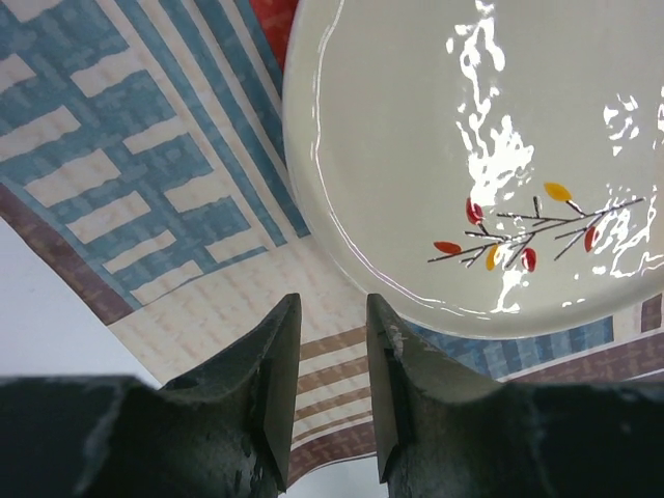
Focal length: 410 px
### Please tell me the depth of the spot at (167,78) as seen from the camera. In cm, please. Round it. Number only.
14

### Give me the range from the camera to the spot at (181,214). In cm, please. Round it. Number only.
17

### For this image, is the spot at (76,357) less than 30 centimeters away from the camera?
yes

